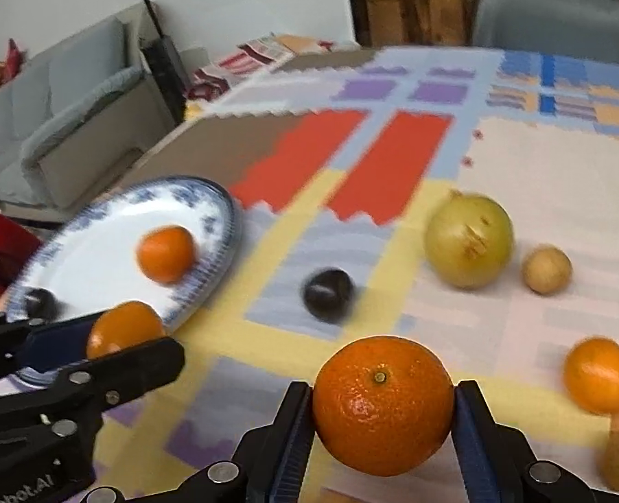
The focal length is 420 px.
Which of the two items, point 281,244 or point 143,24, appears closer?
point 281,244

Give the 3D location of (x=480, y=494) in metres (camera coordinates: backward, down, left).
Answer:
(-0.072, 0.051, -0.034)

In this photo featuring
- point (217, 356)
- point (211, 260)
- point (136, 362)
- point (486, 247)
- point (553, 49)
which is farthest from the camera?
point (553, 49)

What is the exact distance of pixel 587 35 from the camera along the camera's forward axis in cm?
47.8

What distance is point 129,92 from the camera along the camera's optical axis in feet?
5.930

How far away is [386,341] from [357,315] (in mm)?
111

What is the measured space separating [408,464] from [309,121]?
37.9cm

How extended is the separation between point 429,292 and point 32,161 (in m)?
1.762

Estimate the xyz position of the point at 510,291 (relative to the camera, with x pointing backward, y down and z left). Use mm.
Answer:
(-207, 21, -106)

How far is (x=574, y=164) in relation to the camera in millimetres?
281

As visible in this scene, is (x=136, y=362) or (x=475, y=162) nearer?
(x=136, y=362)

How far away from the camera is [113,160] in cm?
186.4

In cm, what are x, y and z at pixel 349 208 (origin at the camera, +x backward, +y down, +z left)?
(-29.3, -3.0, -2.8)

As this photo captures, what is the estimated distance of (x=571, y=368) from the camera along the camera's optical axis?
5.76 inches

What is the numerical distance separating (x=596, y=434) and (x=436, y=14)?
4.317ft

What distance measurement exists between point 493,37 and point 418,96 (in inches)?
10.43

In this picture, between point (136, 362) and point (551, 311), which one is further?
point (551, 311)

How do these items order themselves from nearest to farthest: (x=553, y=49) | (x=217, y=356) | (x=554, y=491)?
(x=554, y=491) → (x=217, y=356) → (x=553, y=49)

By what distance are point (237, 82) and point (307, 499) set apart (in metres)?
1.364

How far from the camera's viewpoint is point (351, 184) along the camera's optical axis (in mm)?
316

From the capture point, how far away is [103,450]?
19.1cm

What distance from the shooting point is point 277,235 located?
28.8 centimetres

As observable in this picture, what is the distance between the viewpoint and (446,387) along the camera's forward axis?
103 millimetres
